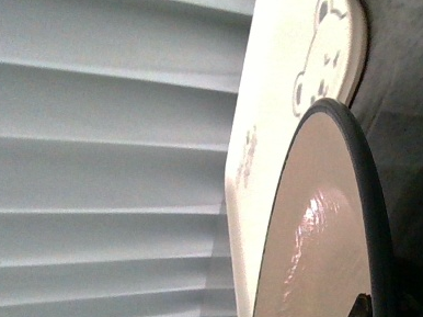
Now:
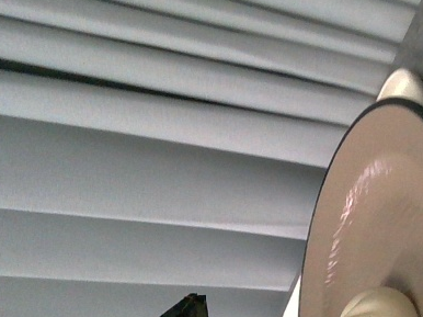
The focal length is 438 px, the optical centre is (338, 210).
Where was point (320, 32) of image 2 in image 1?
out of view
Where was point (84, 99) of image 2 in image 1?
out of view
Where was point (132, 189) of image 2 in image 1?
[64, 36]
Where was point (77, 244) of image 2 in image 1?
[24, 100]
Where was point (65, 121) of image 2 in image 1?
out of view
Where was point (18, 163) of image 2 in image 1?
out of view
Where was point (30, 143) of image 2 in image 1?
out of view
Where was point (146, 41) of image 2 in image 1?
out of view
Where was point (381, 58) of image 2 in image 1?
out of view
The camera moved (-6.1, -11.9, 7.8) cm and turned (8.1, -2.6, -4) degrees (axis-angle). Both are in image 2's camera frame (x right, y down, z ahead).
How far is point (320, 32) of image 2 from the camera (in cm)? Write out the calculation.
Match in image 1: out of view, so can't triangulate
Depth ≈ 34.7 cm
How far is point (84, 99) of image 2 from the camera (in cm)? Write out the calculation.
Match in image 1: out of view, so can't triangulate
Depth ≈ 34.8 cm
